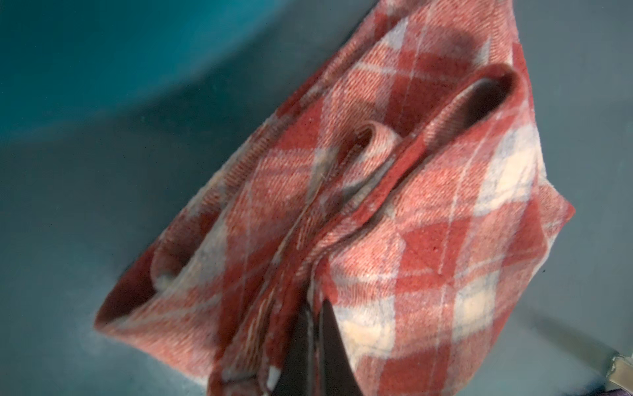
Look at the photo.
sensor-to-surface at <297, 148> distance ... 3.9 inches
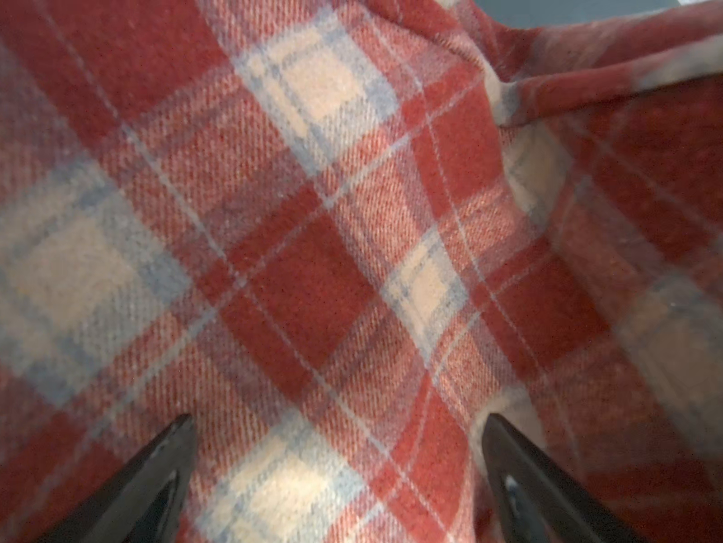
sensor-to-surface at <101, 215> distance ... 3.2 inches
